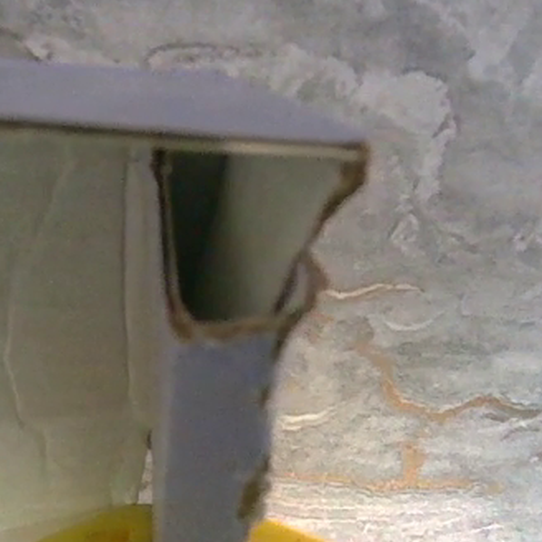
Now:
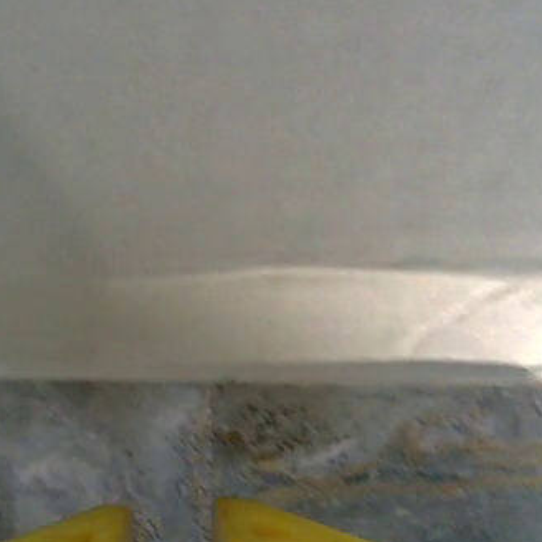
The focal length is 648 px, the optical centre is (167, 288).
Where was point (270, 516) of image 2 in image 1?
on the gripper
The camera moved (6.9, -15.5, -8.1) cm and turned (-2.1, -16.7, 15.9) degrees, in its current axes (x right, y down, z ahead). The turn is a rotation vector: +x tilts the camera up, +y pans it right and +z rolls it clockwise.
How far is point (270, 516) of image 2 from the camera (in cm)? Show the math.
In image 1: it moves with the camera, so can't triangulate
Depth ≈ 8.4 cm
